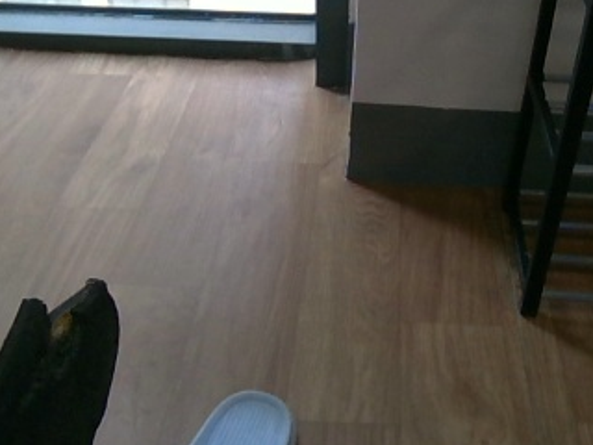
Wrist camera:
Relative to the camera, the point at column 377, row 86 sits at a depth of 33.7 inches.
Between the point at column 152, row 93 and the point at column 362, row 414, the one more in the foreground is the point at column 362, row 414.
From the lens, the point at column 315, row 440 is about 26.8 inches away.
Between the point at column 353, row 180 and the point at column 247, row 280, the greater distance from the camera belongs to the point at column 353, row 180.
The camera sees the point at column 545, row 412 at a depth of 27.3 inches.
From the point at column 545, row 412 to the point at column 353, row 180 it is 15.5 inches.
